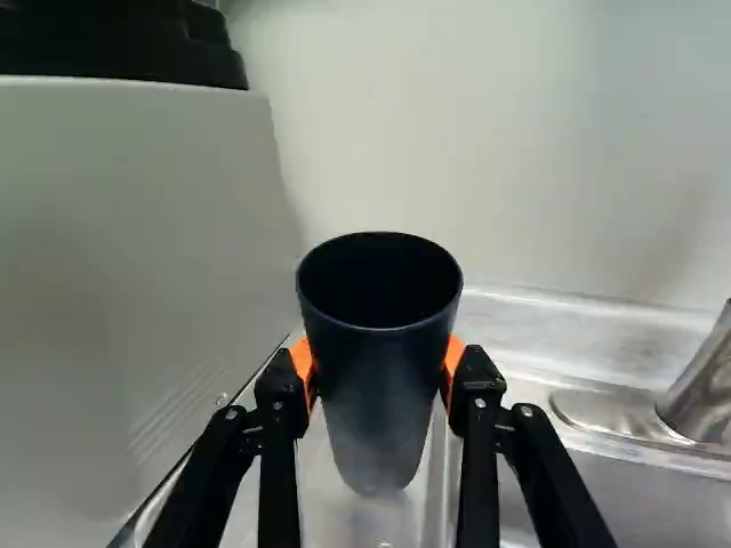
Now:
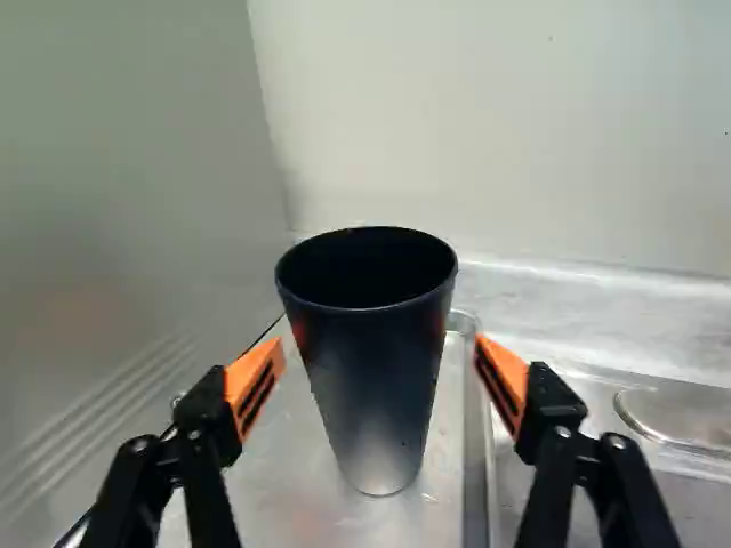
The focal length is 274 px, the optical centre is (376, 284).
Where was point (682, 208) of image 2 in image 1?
[604, 251]
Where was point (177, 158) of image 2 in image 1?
[223, 224]
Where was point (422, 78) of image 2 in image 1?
[405, 147]
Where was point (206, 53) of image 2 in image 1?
[242, 142]
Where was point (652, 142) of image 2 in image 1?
[579, 203]
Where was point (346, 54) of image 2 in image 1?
[345, 124]
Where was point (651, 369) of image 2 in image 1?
[584, 373]
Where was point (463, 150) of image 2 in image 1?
[437, 201]
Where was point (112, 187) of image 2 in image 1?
[185, 253]
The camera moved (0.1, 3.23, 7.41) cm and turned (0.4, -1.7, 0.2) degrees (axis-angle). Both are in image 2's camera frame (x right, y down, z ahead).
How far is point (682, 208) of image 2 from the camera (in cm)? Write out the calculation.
Same point in image 1: (604, 251)
Lens distortion: too large to triangulate
Depth by eye ≈ 24.5 cm
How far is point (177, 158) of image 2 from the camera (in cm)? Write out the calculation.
Same point in image 1: (223, 224)
Lens distortion: small
Without the rotation = (223, 224) rotated by (-0.4, 1.7, -0.2) degrees = (234, 227)
Shift in y = 227 − 158 = 69 px
Pixels from centre = 227 − 284 = -57 px
Depth = (focal length × move down − pixels from centre × move ahead) ÷ shift = (274 × 3.23 − (-57) × 7.41) ÷ 69 = (885.02 − (-422.37)) ÷ 69 = 1307.39 ÷ 69 = 18.9 cm
